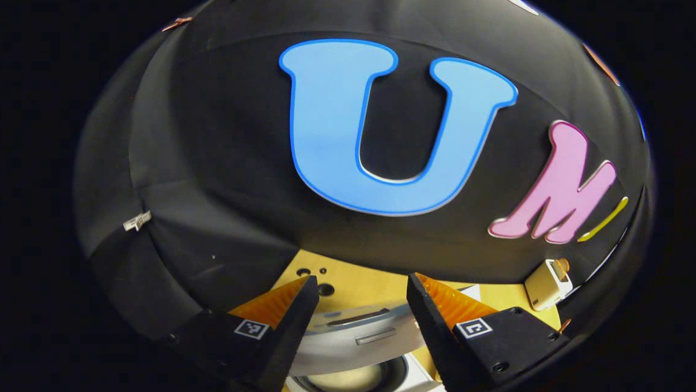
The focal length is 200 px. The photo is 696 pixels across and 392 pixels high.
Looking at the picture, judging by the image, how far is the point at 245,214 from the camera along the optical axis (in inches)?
18.58

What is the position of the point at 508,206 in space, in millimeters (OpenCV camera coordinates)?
(309, 22, 285)

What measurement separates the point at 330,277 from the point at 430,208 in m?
0.41

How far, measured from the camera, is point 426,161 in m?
0.28

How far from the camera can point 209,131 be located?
0.32 meters

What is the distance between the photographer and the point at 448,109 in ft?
0.72

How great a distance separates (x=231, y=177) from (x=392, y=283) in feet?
1.88

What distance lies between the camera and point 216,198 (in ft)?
1.46

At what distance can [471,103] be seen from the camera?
0.662 feet

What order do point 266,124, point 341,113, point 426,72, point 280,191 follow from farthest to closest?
1. point 280,191
2. point 266,124
3. point 341,113
4. point 426,72

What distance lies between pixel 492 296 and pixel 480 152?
0.64 meters

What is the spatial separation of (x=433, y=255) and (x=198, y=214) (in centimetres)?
66.3

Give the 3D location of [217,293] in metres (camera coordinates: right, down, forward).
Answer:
(-0.513, 0.419, 0.539)

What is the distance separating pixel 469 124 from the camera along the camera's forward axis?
222mm

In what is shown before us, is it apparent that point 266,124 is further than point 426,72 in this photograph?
Yes

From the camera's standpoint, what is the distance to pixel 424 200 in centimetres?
31.7

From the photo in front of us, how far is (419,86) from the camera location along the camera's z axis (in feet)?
0.69

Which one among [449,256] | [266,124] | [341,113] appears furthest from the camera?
[449,256]

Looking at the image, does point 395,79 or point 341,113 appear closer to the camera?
point 395,79

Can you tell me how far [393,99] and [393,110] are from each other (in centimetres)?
1.8

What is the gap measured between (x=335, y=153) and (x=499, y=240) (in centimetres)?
42.4

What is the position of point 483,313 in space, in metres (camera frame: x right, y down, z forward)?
(0.075, 0.076, 0.070)

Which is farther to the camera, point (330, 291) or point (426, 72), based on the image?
point (330, 291)
